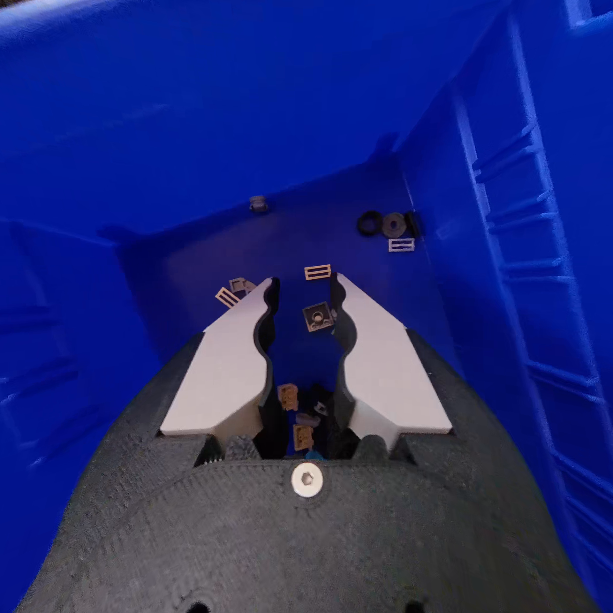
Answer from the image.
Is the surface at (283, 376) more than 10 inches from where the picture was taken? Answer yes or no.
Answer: No.
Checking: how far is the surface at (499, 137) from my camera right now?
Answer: 0.098 metres.
